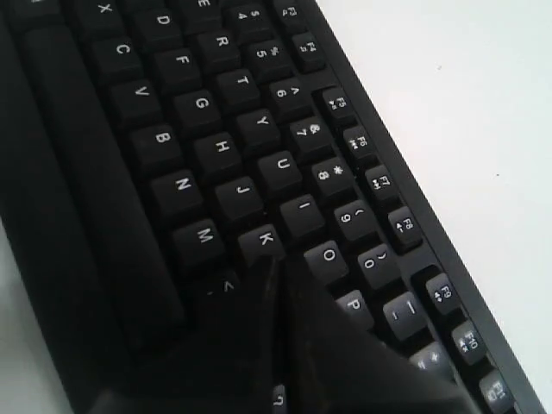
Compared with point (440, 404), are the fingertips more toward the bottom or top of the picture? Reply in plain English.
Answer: The fingertips are nearer the top of the picture than point (440, 404).
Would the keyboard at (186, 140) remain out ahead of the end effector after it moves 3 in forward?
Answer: no
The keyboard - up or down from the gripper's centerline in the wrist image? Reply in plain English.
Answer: Shift up.
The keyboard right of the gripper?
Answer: no
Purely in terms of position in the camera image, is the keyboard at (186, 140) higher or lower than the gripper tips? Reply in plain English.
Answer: In the camera image, the keyboard at (186, 140) appears higher than the gripper tips.
